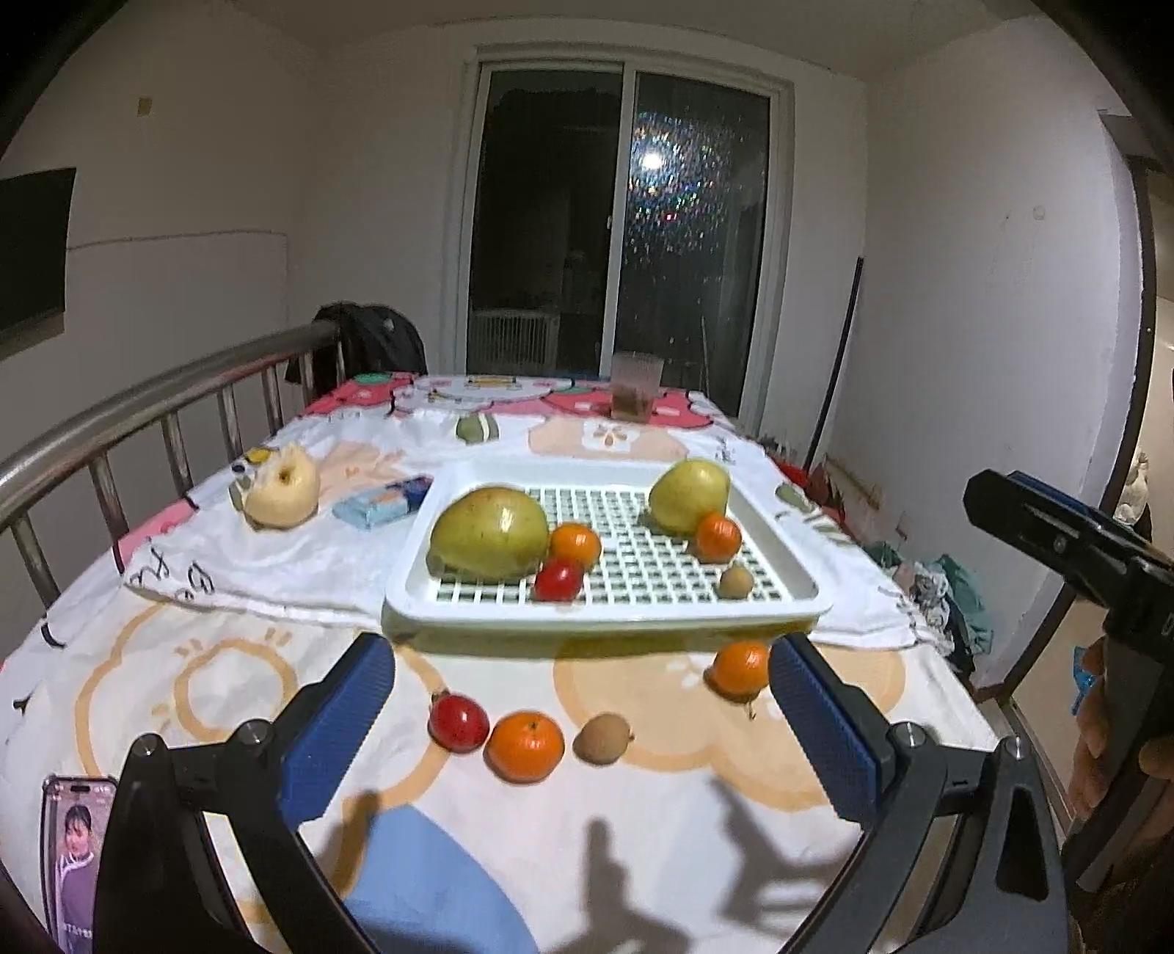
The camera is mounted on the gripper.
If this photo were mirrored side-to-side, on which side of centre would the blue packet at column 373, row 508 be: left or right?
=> right
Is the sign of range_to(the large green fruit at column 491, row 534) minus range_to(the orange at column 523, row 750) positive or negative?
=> positive
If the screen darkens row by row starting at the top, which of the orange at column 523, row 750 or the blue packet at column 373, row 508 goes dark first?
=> the blue packet
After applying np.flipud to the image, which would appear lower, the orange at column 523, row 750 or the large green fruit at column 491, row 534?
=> the large green fruit
